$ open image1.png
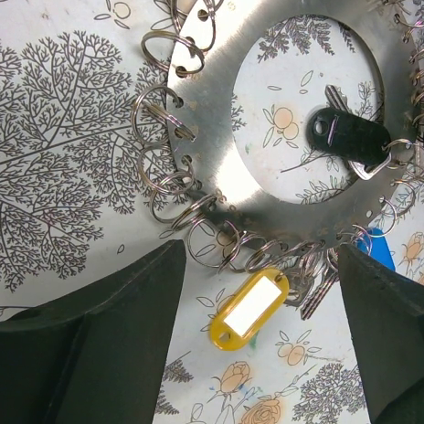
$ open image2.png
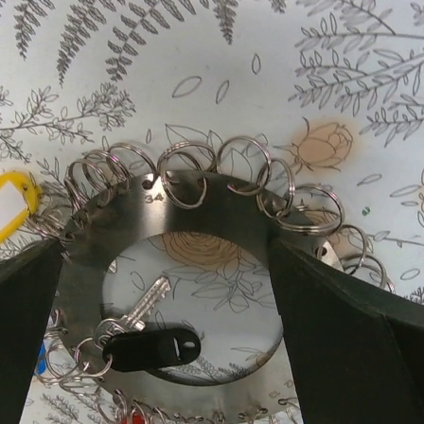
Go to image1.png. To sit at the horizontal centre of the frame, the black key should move left.
